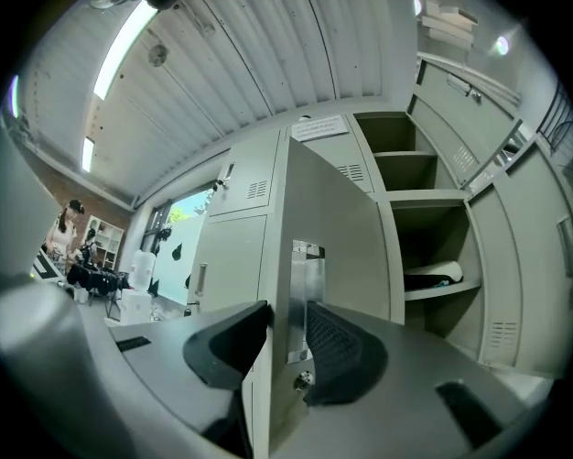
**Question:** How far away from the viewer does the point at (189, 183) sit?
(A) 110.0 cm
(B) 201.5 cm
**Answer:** (B)

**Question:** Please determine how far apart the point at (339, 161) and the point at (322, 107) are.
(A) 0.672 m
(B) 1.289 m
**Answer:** (B)

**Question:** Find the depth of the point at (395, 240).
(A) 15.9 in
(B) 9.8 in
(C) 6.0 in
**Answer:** (B)

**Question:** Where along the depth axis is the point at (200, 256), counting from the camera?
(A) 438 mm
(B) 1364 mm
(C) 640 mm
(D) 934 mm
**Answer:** (A)

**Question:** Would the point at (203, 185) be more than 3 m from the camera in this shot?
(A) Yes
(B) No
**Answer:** (B)

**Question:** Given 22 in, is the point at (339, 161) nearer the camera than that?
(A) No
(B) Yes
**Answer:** (B)

